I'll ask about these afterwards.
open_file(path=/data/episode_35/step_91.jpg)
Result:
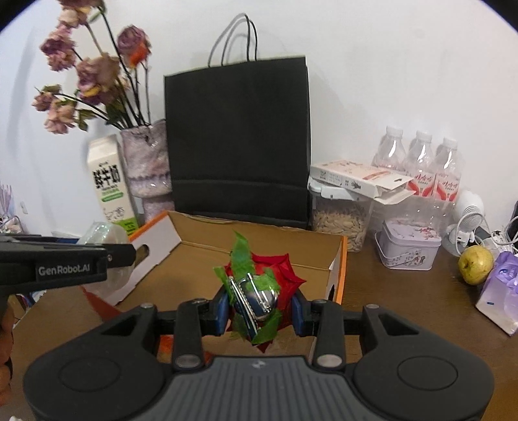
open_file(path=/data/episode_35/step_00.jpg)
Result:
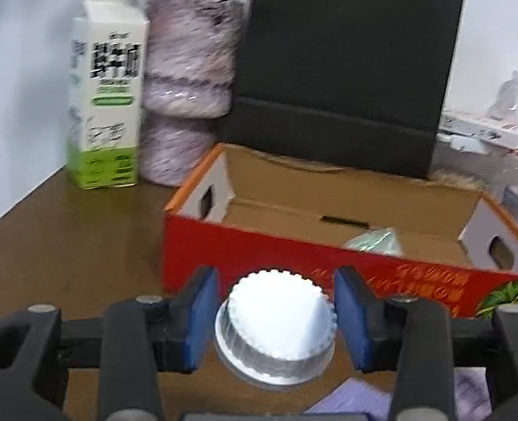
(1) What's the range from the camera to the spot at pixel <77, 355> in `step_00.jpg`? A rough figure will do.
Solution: 98 mm
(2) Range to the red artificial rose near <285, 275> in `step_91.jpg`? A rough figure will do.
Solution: 126 mm
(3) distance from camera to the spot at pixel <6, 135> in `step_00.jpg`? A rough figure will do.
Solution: 718 mm
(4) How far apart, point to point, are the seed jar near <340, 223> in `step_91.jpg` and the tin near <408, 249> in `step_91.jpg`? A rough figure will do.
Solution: 126 mm
